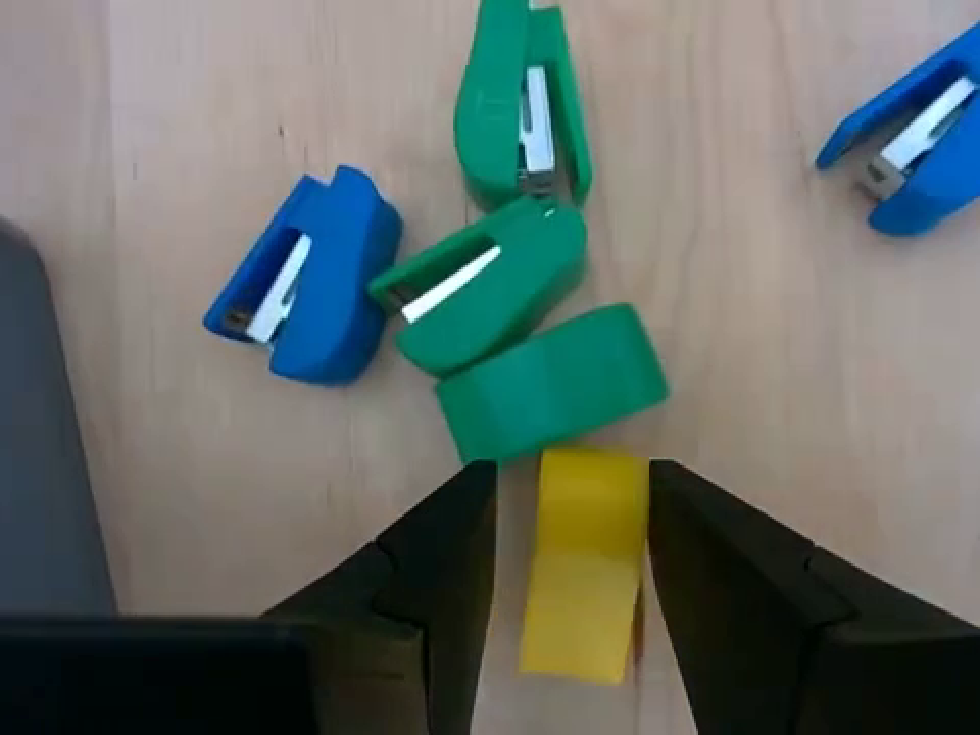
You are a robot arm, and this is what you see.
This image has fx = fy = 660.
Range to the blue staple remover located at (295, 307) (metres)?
0.118 metres

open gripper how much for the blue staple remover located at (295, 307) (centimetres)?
2.7 centimetres

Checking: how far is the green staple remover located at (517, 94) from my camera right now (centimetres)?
11.9 centimetres

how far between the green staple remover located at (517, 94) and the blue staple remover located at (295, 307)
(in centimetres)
5.5 centimetres

